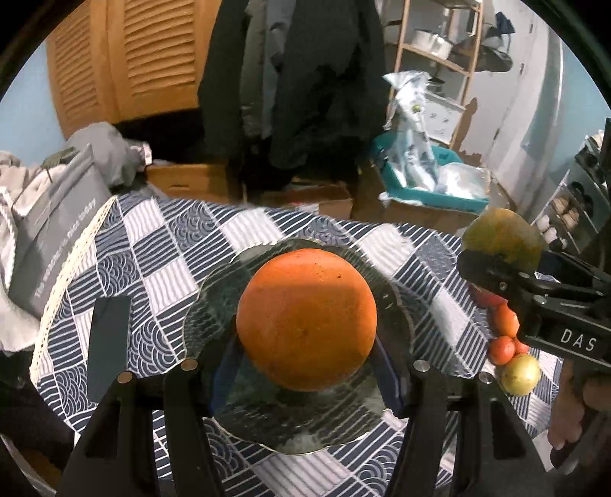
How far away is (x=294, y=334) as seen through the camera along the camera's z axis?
0.081m

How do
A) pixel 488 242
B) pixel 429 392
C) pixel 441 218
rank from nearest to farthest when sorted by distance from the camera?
pixel 429 392
pixel 488 242
pixel 441 218

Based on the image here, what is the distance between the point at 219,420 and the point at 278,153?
52.7cm

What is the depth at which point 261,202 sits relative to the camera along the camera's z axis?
80.6 cm

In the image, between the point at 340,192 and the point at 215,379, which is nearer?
the point at 215,379

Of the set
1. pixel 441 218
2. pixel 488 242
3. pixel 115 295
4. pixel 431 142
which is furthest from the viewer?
pixel 431 142

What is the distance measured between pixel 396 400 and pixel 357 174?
734 mm

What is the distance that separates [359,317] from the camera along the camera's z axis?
86mm

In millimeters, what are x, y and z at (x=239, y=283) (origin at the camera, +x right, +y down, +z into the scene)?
(-88, 35, 310)

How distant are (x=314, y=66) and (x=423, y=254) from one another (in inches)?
16.28

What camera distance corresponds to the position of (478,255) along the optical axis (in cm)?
10.8

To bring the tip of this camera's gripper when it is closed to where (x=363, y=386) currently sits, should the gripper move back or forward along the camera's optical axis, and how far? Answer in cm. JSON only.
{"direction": "forward", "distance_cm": 10.5}

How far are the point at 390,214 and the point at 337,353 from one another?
548 mm

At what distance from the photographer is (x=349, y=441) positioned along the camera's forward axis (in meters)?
0.193

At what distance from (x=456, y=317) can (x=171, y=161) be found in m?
0.952

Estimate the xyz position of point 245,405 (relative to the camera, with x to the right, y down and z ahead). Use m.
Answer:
(-0.065, 0.162, 0.216)

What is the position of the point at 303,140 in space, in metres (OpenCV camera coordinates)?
(-0.001, -0.277, 0.504)

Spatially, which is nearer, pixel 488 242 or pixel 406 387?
pixel 406 387

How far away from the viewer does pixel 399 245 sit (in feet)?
1.111

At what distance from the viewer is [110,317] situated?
23.8 cm

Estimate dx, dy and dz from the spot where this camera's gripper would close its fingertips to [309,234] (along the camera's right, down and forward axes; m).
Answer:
(0.009, -0.069, 0.218)

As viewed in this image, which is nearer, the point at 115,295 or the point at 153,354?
the point at 153,354

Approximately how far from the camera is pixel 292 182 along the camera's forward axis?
0.839 m

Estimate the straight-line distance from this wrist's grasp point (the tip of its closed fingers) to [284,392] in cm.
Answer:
15.5

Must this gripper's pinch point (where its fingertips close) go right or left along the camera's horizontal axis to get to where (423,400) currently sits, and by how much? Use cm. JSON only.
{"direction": "right", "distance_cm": 3.6}

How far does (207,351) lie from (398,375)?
0.231ft

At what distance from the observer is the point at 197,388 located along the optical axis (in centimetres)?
6.5
